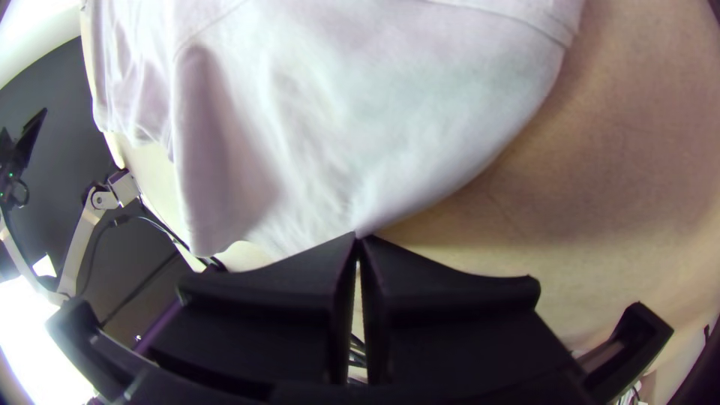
How far away does pixel column 491, row 41 sit from the point where this was shot (cm)?
Answer:
4.8 cm.
Please determine how far apart pixel column 532, row 209 and pixel column 250, row 111 are. Report lengths in cm.
Answer:
11.5 cm.
So how far away from us is pixel column 394, row 321 in this picture (cm)?
Answer:
3.6 cm.
Can you tell if pixel column 443, row 148 is more than 20 cm away from the camera? Reply YES or NO.
Answer:
NO.
distance camera pixel column 361, row 82
Report lengths in cm.
Answer:
7.2 cm.
How far is pixel column 491, row 41 from pixel column 443, row 148 (cm)?
Answer:
3.2 cm.
Identify whichever of pixel column 532, row 209 and pixel column 250, row 111 lies farther from the camera.
Answer:
Pixel column 250, row 111.
